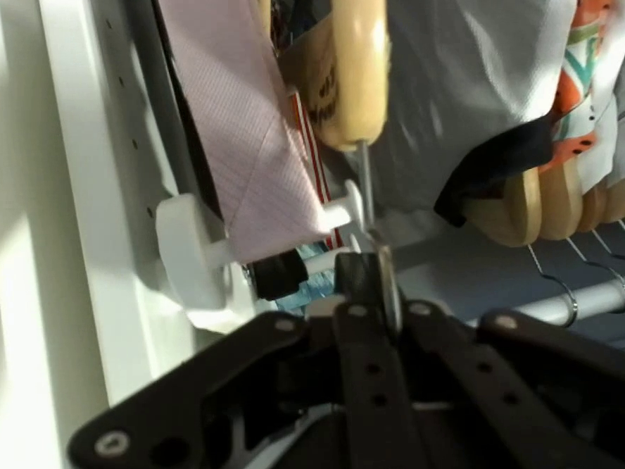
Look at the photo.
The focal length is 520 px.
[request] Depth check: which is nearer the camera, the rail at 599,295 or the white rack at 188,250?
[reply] the white rack
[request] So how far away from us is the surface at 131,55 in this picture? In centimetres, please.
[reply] about 25.0cm
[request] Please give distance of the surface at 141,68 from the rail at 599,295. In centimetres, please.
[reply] about 38.3cm
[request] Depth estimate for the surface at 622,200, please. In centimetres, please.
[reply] about 43.4cm
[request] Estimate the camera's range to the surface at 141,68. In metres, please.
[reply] about 0.260m
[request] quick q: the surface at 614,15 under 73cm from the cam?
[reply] yes
